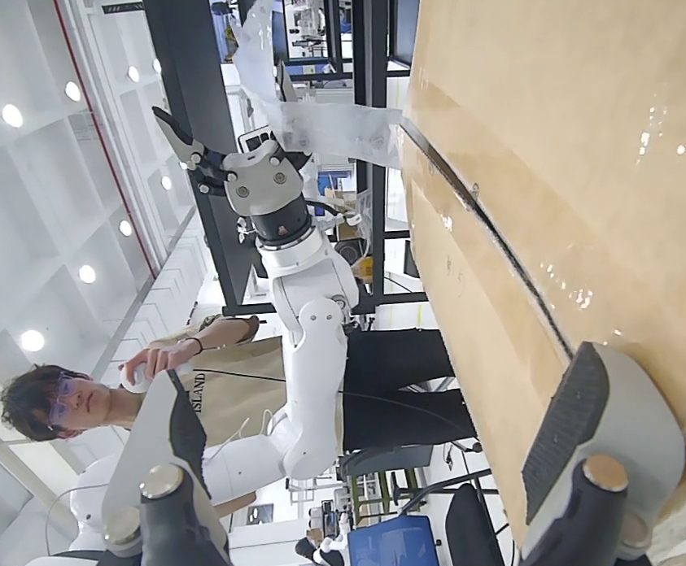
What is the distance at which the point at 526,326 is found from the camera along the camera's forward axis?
0.453 ft

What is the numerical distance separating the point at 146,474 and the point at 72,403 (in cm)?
120.3

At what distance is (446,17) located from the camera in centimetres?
21.1

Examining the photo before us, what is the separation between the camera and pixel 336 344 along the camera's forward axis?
1.671 feet

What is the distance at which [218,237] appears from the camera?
0.79m

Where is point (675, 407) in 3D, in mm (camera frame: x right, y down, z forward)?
(68, 25, 70)

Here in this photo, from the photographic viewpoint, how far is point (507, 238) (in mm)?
148

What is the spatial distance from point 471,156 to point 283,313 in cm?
35.9

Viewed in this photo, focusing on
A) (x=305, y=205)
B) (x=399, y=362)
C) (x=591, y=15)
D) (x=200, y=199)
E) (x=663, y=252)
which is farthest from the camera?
(x=399, y=362)

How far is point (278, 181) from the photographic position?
1.355ft

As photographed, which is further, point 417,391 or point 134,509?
point 417,391

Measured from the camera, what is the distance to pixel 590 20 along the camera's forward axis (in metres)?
0.10

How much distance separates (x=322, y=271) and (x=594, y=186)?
1.272 feet

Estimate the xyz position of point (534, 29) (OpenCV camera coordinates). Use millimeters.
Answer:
(63, -85, 130)

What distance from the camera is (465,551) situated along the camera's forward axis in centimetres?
99.9

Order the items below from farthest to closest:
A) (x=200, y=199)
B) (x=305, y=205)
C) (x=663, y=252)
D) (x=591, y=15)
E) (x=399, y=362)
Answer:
(x=399, y=362), (x=200, y=199), (x=305, y=205), (x=591, y=15), (x=663, y=252)

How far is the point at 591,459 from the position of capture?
0.06m

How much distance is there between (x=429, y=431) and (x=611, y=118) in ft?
3.10

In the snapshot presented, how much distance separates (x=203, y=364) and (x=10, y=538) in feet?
11.90

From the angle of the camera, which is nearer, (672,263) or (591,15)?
(672,263)

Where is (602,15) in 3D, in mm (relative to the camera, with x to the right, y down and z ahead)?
(67, -70, 98)

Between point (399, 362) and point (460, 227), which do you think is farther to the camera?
point (399, 362)

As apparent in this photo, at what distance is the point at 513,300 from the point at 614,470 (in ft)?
0.30
